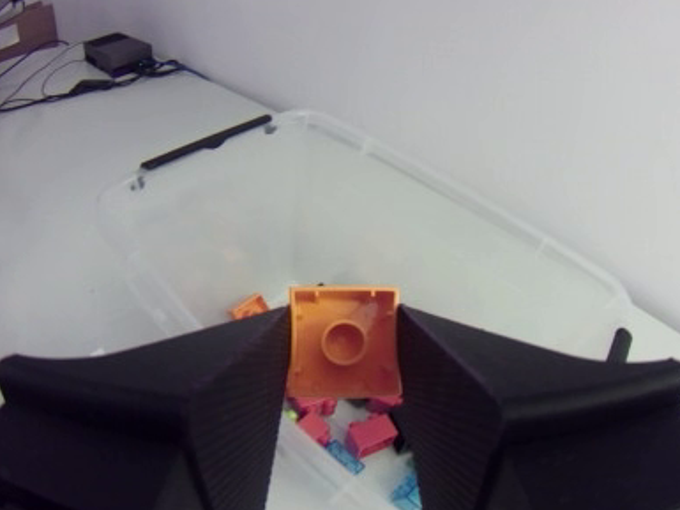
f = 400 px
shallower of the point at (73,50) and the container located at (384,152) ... container located at (384,152)
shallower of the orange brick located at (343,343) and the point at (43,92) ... orange brick located at (343,343)
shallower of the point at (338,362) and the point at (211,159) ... point at (338,362)
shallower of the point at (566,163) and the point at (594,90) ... point at (594,90)
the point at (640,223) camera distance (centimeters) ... 38
